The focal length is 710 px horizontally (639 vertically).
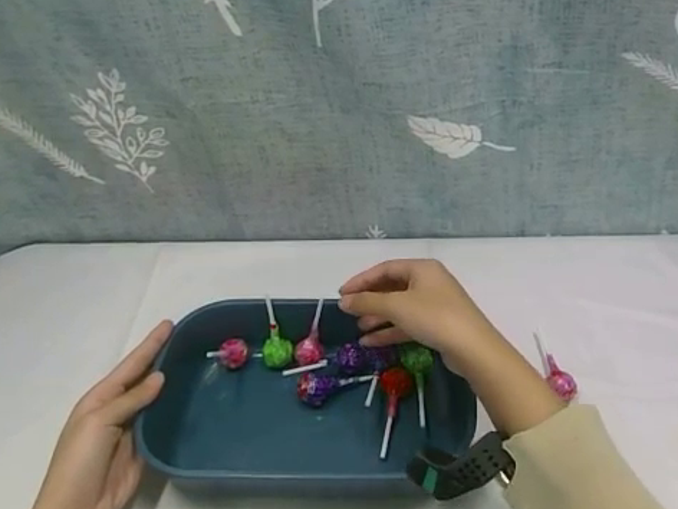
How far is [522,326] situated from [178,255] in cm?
36.3

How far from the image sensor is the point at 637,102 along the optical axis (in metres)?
0.595

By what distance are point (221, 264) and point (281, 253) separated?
0.204 feet

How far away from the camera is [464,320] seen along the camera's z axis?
1.533 feet

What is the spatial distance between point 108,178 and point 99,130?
0.068 m

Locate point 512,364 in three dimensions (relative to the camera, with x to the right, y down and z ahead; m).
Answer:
(0.108, 0.075, 0.446)

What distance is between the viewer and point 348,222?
29.21 inches

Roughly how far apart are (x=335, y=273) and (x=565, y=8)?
1.193 ft

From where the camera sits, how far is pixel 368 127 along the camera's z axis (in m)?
0.632

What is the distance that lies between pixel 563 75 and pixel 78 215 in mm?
509

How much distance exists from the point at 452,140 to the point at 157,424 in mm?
358

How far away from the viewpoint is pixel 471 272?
70.4 cm

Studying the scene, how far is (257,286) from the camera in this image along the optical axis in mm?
730

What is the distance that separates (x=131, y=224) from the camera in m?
0.772

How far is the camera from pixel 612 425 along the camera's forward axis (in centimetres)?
57.9

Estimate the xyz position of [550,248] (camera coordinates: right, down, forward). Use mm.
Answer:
(217, -6, 720)

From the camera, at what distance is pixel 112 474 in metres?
0.534

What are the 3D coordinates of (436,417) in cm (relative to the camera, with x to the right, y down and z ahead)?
(8.0, 14.3, 59.2)
